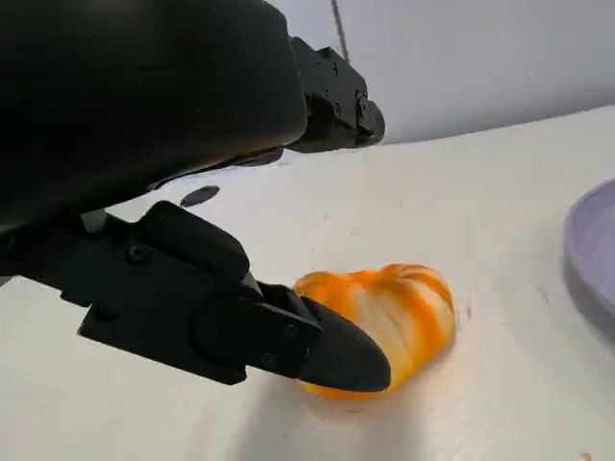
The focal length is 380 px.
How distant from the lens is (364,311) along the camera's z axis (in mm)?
203

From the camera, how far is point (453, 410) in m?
0.193

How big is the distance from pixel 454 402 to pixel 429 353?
0.088ft

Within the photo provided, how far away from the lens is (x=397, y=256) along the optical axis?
0.316m

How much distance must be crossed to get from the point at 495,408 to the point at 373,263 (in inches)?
5.84

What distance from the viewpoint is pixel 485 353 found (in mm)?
216

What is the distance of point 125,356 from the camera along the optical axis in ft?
0.988

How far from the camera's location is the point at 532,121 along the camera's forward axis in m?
0.474

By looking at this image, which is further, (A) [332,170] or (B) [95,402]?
(A) [332,170]

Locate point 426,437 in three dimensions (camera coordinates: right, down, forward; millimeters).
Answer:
(56, 102, 186)

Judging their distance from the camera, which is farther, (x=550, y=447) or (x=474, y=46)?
(x=474, y=46)

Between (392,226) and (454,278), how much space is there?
0.096 m

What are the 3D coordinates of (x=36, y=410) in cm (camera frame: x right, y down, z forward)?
(-20.4, 13.3, 27.6)

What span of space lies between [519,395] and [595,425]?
3.1 centimetres

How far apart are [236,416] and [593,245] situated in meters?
0.252

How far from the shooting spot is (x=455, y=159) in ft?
1.447

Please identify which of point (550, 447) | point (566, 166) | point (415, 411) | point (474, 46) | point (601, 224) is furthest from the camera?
point (474, 46)

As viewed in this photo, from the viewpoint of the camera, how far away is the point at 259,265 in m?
0.362

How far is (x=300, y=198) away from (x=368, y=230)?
0.129m

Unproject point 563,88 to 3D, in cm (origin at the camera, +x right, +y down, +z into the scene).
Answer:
(29.7, -17.0, 44.3)

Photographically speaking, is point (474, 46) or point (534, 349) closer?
point (534, 349)

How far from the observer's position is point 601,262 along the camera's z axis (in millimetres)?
236

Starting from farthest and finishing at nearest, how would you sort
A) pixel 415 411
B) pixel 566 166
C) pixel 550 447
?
1. pixel 566 166
2. pixel 415 411
3. pixel 550 447
